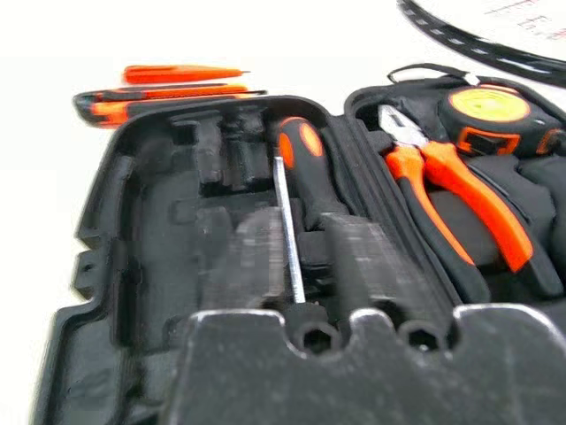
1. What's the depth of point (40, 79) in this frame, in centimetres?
Close to 31.7 cm.
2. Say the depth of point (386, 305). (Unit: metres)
0.074 m.
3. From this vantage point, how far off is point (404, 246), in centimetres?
It's roughly 16.1 cm from the lens.
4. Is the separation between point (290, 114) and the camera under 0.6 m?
Yes
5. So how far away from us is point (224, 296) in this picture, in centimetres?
It's about 7.3 cm away.
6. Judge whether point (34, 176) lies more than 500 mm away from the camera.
No
